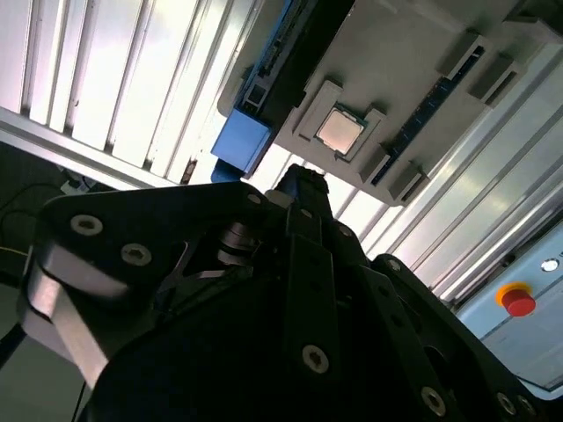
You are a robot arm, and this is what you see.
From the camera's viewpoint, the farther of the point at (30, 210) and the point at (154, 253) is the point at (30, 210).
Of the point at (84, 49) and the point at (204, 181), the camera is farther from the point at (204, 181).
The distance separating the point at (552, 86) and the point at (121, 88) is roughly 38 cm.
